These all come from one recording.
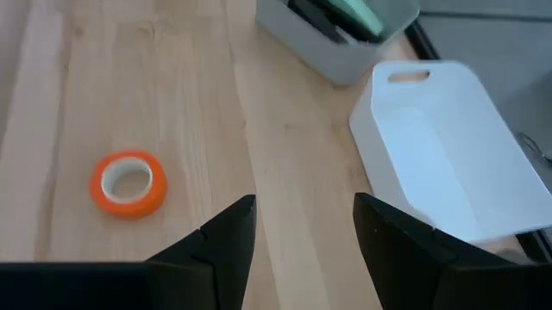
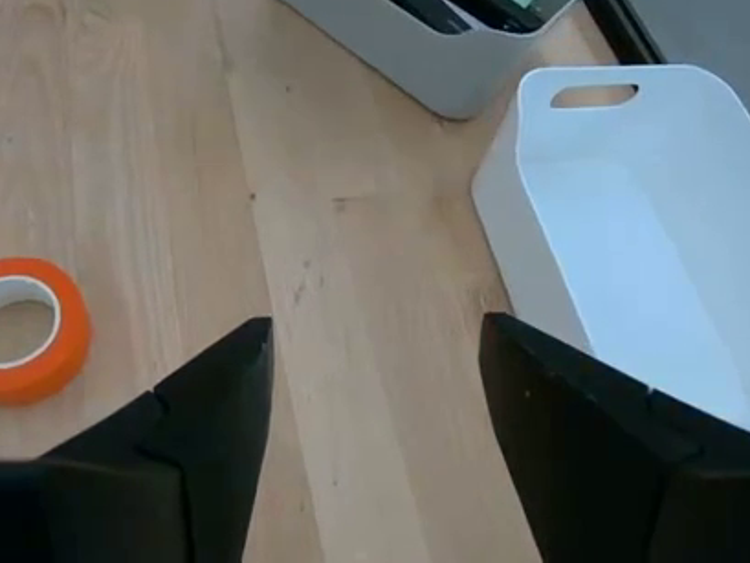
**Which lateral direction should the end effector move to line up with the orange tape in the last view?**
Left

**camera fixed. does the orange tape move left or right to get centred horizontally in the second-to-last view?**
Right

